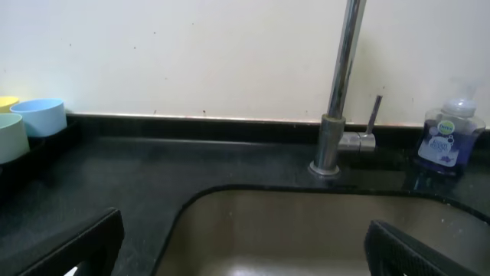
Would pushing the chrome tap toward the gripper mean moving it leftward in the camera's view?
Yes.
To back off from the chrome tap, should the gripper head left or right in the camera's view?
Left.
